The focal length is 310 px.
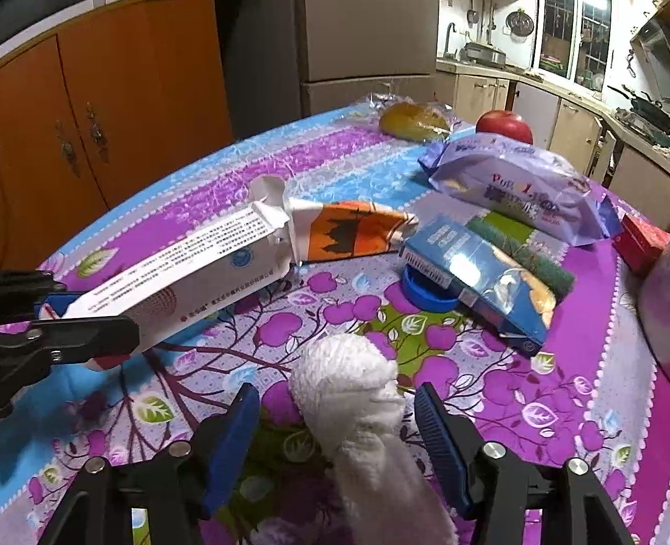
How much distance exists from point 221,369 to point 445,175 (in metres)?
0.251

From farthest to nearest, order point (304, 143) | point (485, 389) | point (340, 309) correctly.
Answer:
point (304, 143)
point (340, 309)
point (485, 389)

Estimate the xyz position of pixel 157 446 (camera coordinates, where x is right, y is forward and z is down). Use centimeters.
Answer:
(-9.4, 12.3, 8.8)

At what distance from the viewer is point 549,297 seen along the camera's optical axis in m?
0.165

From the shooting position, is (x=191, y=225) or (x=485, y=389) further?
(x=191, y=225)

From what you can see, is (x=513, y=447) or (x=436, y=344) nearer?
(x=513, y=447)

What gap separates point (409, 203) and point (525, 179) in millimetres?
111

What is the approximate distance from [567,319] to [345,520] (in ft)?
0.634

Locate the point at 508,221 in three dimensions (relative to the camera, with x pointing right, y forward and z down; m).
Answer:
(0.162, 0.255, -0.052)

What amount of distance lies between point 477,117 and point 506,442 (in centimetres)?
191.7

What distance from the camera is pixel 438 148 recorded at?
0.290 m

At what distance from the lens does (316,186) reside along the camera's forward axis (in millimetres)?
300

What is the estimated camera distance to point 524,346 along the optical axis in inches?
5.94

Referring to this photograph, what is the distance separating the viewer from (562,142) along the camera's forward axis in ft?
6.314

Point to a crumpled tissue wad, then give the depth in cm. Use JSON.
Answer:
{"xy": [362, 408], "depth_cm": 10.9}

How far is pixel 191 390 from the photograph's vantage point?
0.484ft

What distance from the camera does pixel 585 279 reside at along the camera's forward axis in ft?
0.665

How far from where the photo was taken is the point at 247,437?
9.3cm
